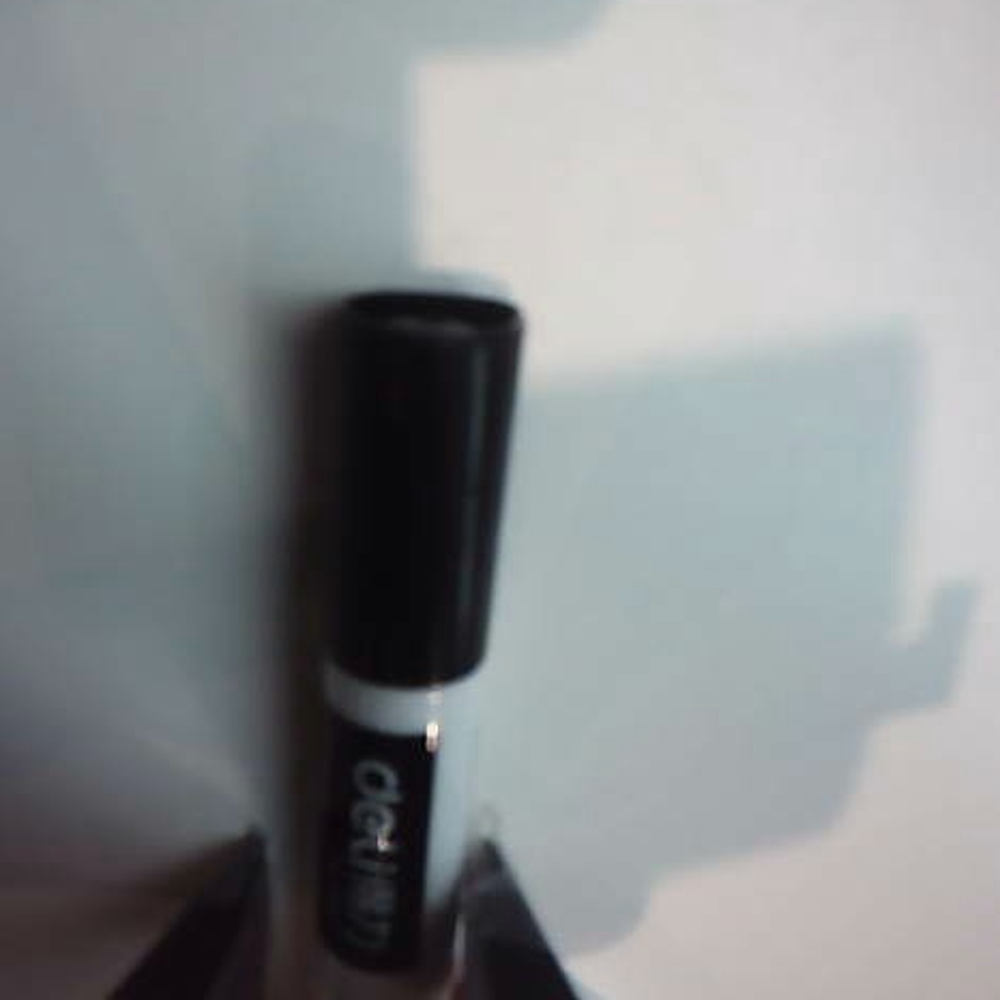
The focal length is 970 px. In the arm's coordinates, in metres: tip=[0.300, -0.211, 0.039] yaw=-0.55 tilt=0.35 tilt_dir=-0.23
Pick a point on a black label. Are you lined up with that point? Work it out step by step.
Black label: at (380, 773)
Where the gripper would land: (367, 878)
Offset right in the picture ≈ 0.001 m
Offset up in the picture ≈ 0.016 m
Picture right, in the arm's axes = (cos(yaw), sin(yaw)) = (cos(-0.55), sin(-0.55)) = (0.853, -0.523)
Picture up, in the arm's axes = (-sin(yaw), cos(yaw)) = (0.523, 0.853)
Move = offset right · picture right + offset up · picture up = 0.001 · (0.853, -0.523) + 0.016 · (0.523, 0.853) = (0.009, 0.013) m
New position = tip + move = (0.300, -0.211) + (0.009, 0.013) = (0.309, -0.198) m
Length of the move = √(0.009² + 0.013²) = 0.016 m
Lined up (within 0.02 m)? 0.016 < 0.02, so yes
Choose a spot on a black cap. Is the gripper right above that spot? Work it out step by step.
Black cap: at (432, 357)
Where the gripper would land: (367, 878)
Offset right in the picture ≈ 0.005 m
Offset up in the picture ≈ 0.053 m
Picture right, in the arm's axes = (cos(yaw), sin(yaw)) = (cos(-0.55), sin(-0.55)) = (0.853, -0.523)
Picture up, in the arm's axes = (-sin(yaw), cos(yaw)) = (0.523, 0.853)
Move = offset right · picture right + offset up · picture up = 0.005 · (0.853, -0.523) + 0.053 · (0.523, 0.853) = (0.032, 0.043) m
New position = tip + move = (0.300, -0.211) + (0.032, 0.043) = (0.332, -0.168) m
Length of the move = √(0.032² + 0.043²) = 0.054 m
Lined up (within 0.02 m)? 0.054 ≥ 0.02, so no
